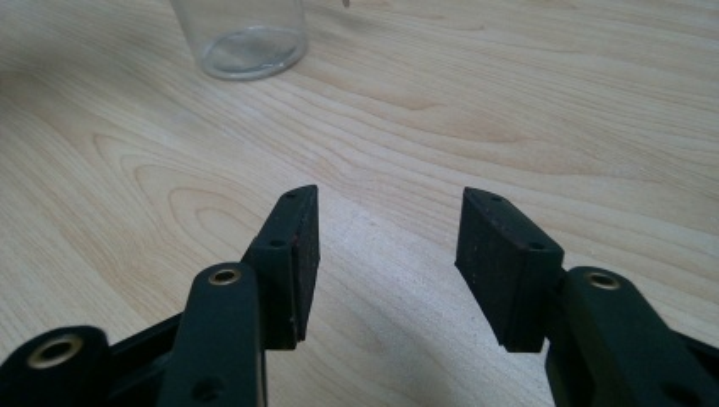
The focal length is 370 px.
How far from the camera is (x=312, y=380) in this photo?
121 mm

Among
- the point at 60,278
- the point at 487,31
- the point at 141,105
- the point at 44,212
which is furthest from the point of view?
the point at 487,31

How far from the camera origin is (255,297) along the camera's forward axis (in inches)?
2.50

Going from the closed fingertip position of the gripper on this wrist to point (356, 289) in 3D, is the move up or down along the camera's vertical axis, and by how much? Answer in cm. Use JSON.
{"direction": "down", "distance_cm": 2.6}

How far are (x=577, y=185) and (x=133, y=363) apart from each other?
17.7 cm

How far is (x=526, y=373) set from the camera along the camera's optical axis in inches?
4.68

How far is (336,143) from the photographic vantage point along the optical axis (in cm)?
19.4

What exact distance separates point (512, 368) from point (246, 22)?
0.214 metres

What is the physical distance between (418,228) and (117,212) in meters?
0.140

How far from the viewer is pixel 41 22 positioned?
312mm

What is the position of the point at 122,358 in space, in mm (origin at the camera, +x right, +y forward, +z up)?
(-40, 62, -26)

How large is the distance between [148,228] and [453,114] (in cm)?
16.3

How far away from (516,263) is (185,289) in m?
0.125

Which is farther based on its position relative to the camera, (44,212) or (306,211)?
(44,212)

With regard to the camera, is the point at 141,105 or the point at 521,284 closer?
the point at 521,284

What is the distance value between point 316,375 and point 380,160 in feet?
0.339

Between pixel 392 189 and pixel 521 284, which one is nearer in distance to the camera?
pixel 521 284

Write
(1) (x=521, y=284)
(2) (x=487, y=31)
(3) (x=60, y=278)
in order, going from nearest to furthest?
(1) (x=521, y=284)
(3) (x=60, y=278)
(2) (x=487, y=31)

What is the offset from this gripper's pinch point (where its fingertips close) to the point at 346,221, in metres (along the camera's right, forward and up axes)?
(-0.014, 0.050, -0.001)

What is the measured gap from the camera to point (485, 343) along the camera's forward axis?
12.6 centimetres

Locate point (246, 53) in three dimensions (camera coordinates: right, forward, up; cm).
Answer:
(-6.9, 22.5, 9.2)

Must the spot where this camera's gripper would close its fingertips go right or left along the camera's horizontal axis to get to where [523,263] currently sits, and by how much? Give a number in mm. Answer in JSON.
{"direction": "right", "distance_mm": 24}

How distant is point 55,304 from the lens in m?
0.144

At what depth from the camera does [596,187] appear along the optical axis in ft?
0.544

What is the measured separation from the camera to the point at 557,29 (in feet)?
0.834

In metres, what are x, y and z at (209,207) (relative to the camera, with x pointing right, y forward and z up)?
(-0.069, 0.171, -0.002)

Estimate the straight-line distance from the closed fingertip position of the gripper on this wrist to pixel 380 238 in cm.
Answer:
4.3
